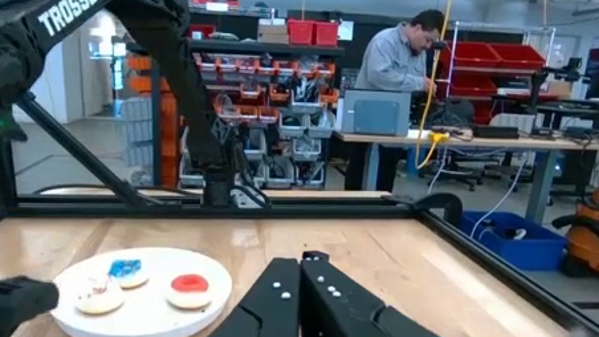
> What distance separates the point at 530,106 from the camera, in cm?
322.5cm
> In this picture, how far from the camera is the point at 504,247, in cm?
244.9cm
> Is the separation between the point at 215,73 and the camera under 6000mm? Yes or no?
Yes
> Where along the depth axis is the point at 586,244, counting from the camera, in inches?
97.0in
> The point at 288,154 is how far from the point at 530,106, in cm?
192.0cm
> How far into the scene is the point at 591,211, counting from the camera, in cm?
250.6cm
